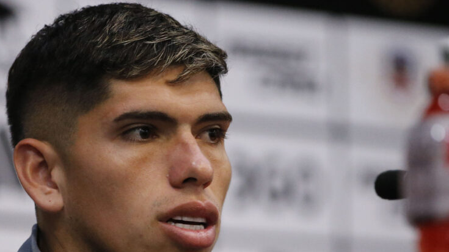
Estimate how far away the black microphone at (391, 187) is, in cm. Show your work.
Edges: (390, 169), (390, 200)
Physical span parallel to the image plane ≈ 2.2 cm
Apparent span = 200 − 169 = 31 px
Focal length ≈ 3620 px
Distance = focal length × physical span / apparent span = 3620 × 2.2 / 31 = 256.9 cm
